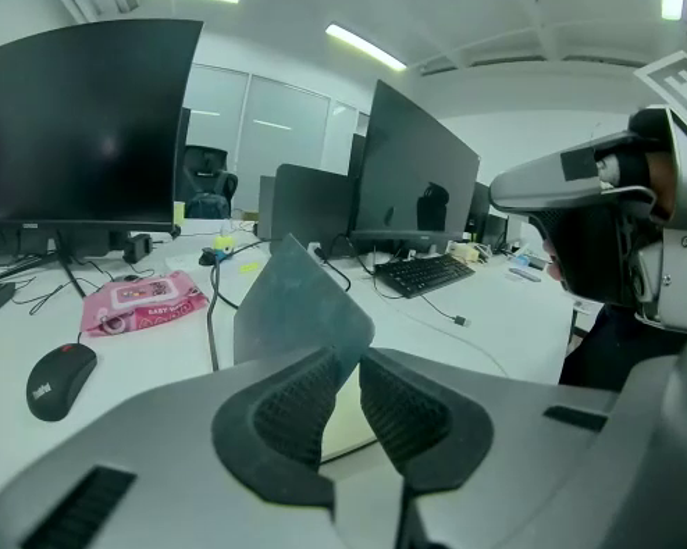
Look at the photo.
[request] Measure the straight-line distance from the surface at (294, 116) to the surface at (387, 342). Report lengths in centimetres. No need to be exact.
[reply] Around 338 centimetres.
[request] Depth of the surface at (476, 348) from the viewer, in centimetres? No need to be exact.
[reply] Around 32 centimetres.
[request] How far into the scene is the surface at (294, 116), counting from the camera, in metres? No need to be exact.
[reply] Around 2.54 metres.
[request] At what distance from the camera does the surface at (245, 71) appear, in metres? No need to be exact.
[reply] Around 1.91 metres.
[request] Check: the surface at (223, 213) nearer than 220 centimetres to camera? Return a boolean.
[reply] True
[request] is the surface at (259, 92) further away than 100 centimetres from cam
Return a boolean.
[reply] True
